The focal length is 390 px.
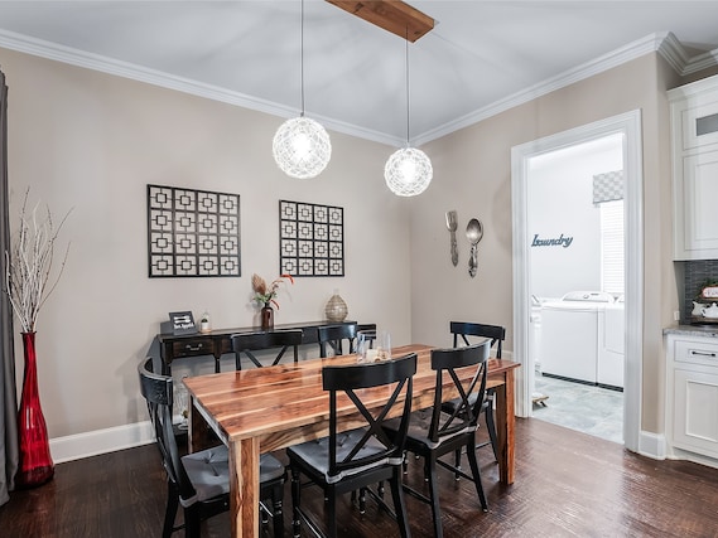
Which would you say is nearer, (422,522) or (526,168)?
(422,522)

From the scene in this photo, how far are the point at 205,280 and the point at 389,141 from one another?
8.98 feet

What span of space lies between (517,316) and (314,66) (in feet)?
9.36

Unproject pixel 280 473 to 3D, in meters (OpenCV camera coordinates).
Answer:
(-0.35, 0.91, 1.75)

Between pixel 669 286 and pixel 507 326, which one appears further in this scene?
pixel 507 326

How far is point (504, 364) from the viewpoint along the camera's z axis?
2582 millimetres

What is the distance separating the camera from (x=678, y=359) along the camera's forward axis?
9.38 feet

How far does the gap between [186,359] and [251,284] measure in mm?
866

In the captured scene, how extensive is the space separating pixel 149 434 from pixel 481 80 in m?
4.10

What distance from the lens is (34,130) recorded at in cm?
277

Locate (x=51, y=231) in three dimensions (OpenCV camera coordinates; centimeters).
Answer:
(-224, -28, 282)

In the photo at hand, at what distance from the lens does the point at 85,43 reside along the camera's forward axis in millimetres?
2789

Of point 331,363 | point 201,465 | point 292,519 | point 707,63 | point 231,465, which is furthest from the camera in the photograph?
point 707,63

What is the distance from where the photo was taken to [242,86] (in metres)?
3.46

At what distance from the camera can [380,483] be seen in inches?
78.3

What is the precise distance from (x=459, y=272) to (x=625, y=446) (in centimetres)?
205

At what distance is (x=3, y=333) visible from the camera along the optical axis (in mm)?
2292

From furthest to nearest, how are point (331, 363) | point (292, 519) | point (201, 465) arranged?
point (331, 363), point (292, 519), point (201, 465)

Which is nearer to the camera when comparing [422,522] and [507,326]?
[422,522]

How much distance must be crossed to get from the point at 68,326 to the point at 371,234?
302cm

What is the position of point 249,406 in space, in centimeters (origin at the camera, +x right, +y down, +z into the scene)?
(-49, 61, 174)

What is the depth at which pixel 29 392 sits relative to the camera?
2.48 meters

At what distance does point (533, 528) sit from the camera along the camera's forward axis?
6.76 feet
